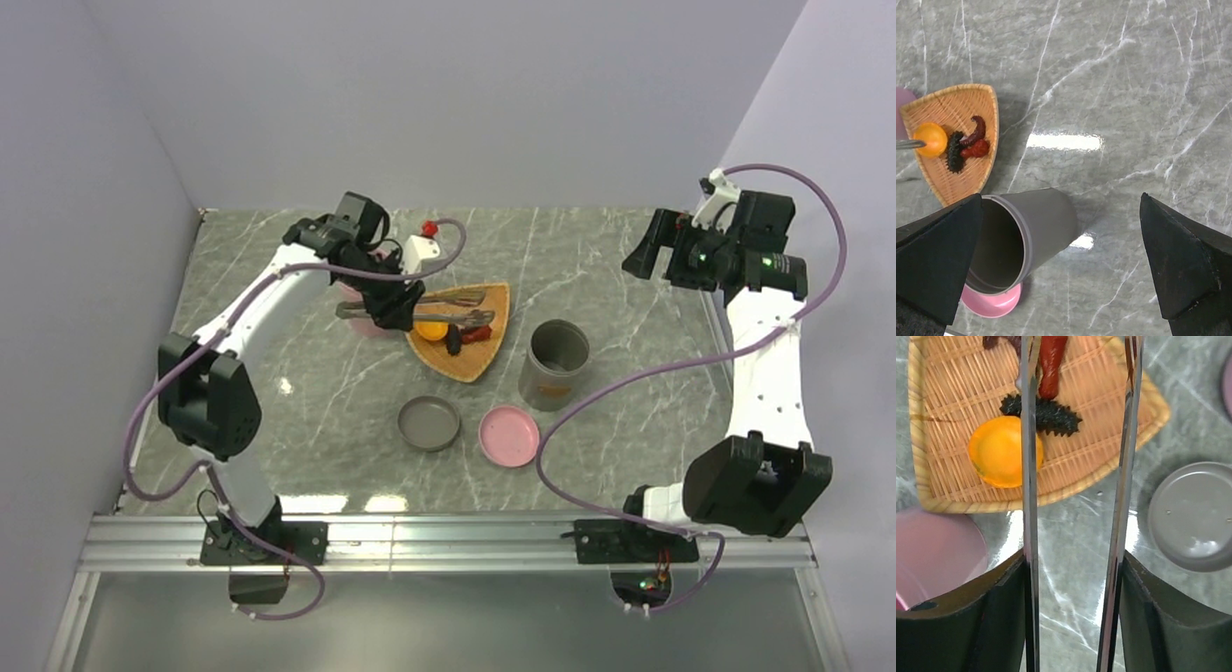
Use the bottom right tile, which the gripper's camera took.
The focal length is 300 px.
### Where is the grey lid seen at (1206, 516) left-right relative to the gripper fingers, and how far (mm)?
Just about 130 millimetres right.

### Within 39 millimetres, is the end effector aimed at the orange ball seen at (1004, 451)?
No

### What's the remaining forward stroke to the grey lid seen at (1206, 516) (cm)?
Roughly 12.2 centimetres.

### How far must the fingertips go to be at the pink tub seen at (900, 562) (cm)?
I'd put it at 9.9 centimetres.

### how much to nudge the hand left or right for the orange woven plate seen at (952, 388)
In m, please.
Roughly 0.116 metres left for the orange woven plate seen at (952, 388).

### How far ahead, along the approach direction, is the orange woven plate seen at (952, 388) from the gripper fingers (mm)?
Roughly 172 millimetres.

